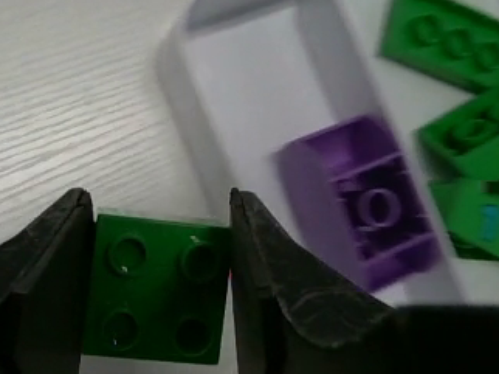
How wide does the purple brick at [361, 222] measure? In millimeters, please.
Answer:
That'd be about 45 millimeters.
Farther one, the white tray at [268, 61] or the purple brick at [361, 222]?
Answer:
The more distant is the white tray.
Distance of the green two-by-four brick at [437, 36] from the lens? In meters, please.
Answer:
The green two-by-four brick at [437, 36] sits about 0.255 meters away.
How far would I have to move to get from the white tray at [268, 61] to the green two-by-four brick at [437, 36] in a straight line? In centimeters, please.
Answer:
About 7.3 centimeters.
